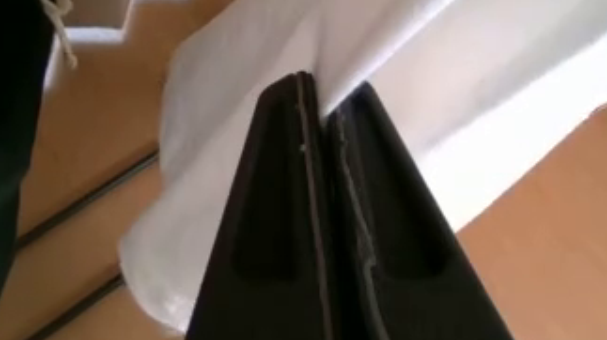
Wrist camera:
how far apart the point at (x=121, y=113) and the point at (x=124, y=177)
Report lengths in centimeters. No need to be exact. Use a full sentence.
In the real scene, the point at (x=121, y=113) and the point at (x=124, y=177) are separated by 14 cm, point to point.
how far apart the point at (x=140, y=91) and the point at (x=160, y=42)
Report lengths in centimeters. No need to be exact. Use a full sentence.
A string stretched from the point at (x=140, y=91) to the point at (x=160, y=42) would measure 13 cm.
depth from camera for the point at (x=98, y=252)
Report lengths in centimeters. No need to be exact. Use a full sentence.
From the lens, the point at (x=98, y=252) is about 112 cm away.
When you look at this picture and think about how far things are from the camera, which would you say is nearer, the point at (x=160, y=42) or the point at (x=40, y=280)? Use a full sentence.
Comparing the point at (x=160, y=42) and the point at (x=40, y=280), the smaller distance from the camera belongs to the point at (x=40, y=280).
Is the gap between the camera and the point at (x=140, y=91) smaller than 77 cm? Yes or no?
no
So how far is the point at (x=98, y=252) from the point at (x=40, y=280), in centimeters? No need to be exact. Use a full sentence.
As the crow flies, the point at (x=98, y=252) to the point at (x=40, y=280) is 11 cm.
